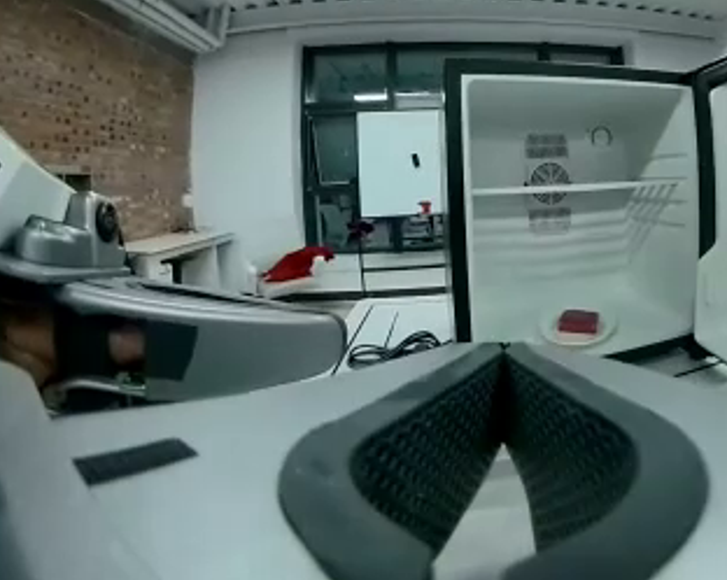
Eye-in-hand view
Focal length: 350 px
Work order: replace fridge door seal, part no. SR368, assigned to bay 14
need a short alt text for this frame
Robot gripper facing an open mini fridge
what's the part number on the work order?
The part number is SR368.
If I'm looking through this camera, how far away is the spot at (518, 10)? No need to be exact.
2.4 m
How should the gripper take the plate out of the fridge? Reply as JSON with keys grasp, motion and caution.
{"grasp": "pinch the near rim of the plate", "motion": "lift slightly, keep it level and pull straight out", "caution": "don't tilt it or the item on top may slide off"}
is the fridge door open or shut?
Wide open
